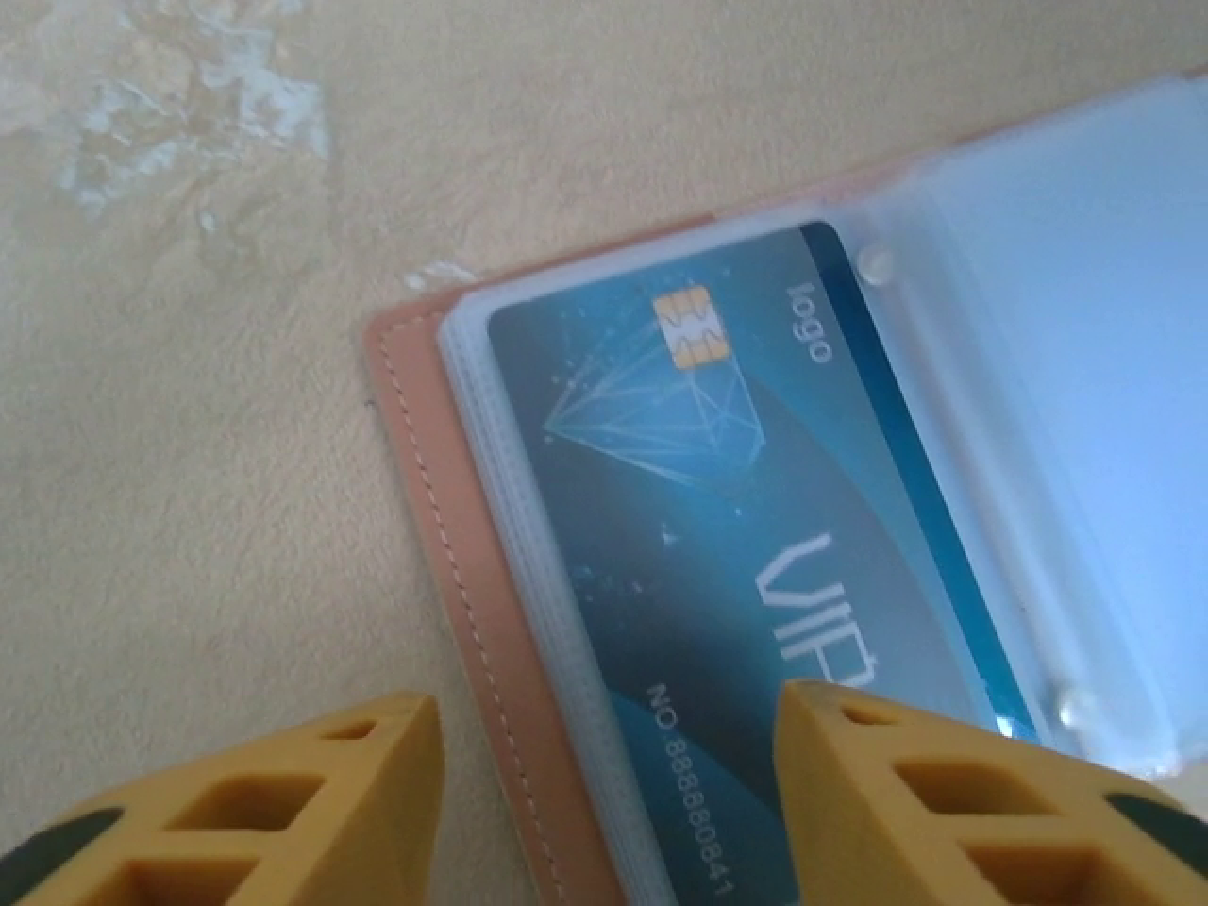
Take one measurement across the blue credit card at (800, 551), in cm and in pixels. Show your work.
Actual span ≈ 5.4 cm
Opposite edges: (585, 626), (942, 502)
Apparent span = sqrt((942 - 585)^2 + (626 - 502)^2) = 378 px
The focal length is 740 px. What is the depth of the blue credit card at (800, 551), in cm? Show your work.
Distance from the camera = focal length * actual span / apparent span = 740 * 5.4 / 378 = 10.6 cm
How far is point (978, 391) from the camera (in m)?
0.109
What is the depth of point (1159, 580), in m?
0.109
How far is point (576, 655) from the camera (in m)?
0.096
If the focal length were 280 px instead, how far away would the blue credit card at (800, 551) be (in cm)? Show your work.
Distance from the camera = focal length * actual span / apparent span = 280 * 5.4 / 378 = 4.0 cm
